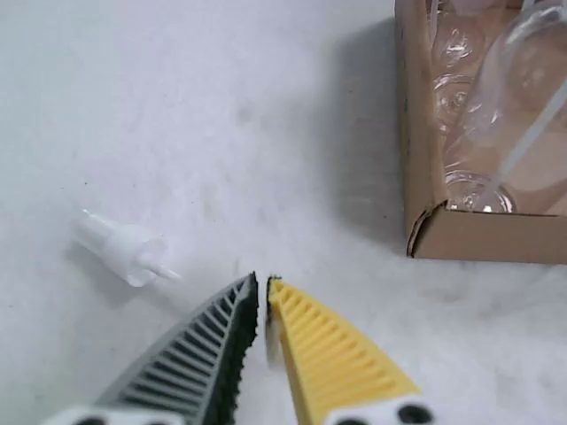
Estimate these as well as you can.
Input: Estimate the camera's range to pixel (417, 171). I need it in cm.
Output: The range from the camera to pixel (417, 171) is 14.1 centimeters.
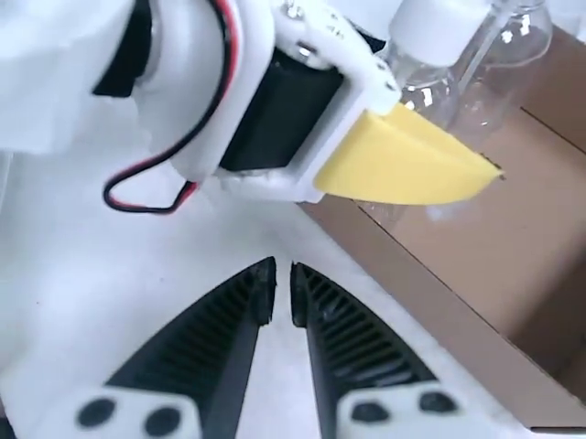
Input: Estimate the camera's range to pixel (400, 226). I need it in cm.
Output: The range from the camera to pixel (400, 226) is 23.5 centimeters.
